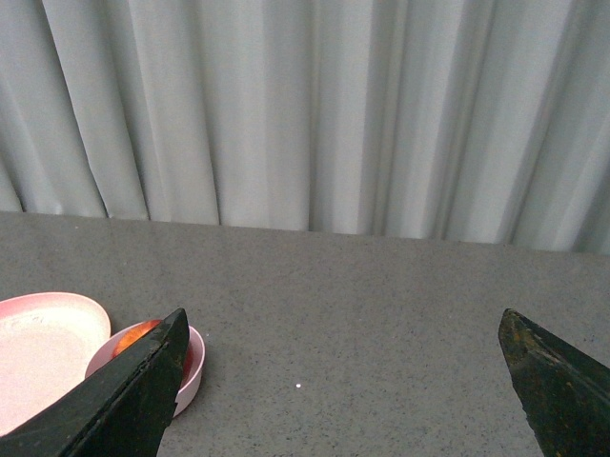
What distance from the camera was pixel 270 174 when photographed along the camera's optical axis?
2.205 ft

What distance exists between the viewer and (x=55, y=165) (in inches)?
27.66

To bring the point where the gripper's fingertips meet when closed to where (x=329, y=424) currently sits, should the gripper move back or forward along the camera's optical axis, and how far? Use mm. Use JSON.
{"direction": "forward", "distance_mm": 288}

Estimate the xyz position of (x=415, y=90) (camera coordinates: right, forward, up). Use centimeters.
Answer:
(17.7, 61.0, 23.0)

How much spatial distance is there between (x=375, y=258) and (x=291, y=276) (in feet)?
0.50

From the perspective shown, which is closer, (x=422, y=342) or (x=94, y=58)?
(x=422, y=342)

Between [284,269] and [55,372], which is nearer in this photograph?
[55,372]

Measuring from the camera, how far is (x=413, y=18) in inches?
22.06

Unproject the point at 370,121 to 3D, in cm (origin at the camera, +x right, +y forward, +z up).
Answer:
(10.6, 62.1, 18.3)

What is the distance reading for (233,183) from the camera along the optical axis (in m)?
0.70

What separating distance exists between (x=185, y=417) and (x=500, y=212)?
0.60m

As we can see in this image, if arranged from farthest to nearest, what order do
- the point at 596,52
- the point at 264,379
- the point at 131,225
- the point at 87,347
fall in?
1. the point at 131,225
2. the point at 596,52
3. the point at 87,347
4. the point at 264,379

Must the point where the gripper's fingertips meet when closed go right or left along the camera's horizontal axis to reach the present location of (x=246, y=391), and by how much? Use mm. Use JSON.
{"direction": "left", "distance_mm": 73}

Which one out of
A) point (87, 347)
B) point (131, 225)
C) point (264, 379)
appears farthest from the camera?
point (131, 225)

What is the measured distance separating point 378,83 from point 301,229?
295 millimetres

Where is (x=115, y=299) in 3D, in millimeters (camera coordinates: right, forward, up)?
(-280, 558, -98)

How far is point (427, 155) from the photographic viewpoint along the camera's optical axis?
643 mm

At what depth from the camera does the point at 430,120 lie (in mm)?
617

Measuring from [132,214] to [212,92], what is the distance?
1.000 feet

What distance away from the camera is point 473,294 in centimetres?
56.9

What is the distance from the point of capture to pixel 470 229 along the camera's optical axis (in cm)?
72.1

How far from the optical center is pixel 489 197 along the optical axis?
67.5 cm

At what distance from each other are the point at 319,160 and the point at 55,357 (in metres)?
0.48

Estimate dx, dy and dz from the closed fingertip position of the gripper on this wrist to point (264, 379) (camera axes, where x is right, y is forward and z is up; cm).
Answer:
(-5.5, 33.5, -14.6)

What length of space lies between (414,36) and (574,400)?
2.003 feet

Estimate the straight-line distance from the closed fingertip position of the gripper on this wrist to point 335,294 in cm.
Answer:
47.4

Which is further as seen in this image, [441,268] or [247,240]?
[247,240]
